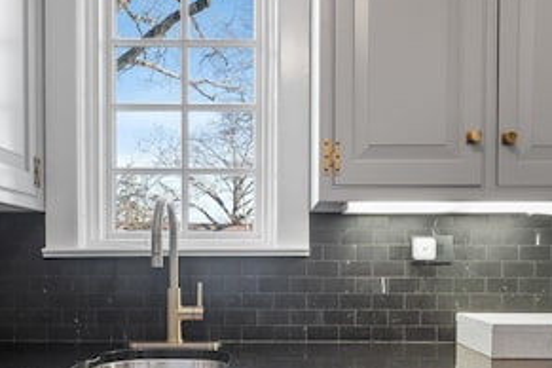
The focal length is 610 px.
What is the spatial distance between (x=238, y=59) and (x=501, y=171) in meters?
1.00

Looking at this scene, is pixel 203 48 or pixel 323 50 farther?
pixel 203 48

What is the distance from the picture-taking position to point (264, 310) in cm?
203

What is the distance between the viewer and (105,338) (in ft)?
6.64

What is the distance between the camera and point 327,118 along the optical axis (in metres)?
1.70

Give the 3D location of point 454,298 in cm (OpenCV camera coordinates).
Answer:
(60, 39, 204)

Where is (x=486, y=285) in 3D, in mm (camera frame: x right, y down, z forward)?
(714, 348, 2047)

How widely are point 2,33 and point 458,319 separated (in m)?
1.61

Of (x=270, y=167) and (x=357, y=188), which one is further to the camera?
(x=270, y=167)

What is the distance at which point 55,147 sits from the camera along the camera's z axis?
6.82 feet

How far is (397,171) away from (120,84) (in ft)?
3.48

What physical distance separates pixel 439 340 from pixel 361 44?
101 centimetres

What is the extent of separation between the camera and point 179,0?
224 centimetres

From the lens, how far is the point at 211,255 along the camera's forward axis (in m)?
2.04

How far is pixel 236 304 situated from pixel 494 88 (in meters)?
1.03

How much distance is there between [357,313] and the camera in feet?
6.68

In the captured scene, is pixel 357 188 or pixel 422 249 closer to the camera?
pixel 357 188

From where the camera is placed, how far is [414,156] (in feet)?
5.56

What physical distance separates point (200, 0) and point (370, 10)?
29.7 inches

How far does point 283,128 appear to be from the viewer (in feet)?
6.87

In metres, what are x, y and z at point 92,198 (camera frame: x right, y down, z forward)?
(-0.63, 0.06, 2.11)
